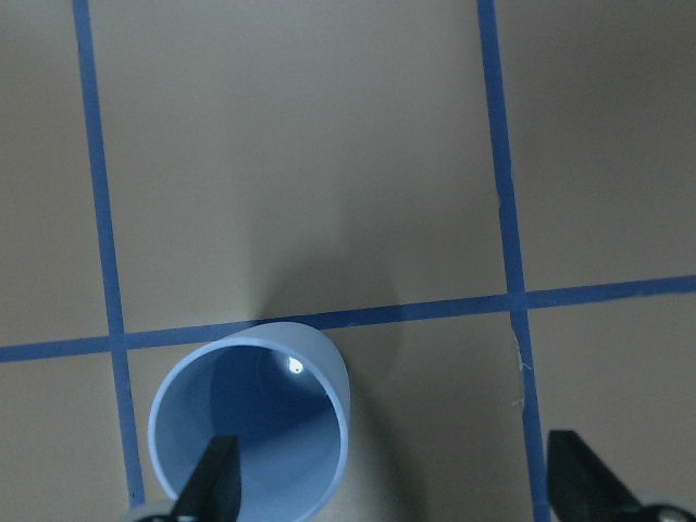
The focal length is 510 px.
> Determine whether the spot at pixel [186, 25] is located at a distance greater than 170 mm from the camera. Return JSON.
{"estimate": true}
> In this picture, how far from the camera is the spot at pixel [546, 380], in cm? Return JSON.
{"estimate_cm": 29}
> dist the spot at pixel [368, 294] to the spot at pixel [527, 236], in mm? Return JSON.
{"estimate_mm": 97}
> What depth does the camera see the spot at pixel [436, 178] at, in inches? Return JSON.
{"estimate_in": 11}
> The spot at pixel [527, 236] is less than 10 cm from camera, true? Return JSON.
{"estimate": false}
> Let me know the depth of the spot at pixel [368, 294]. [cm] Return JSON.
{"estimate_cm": 30}
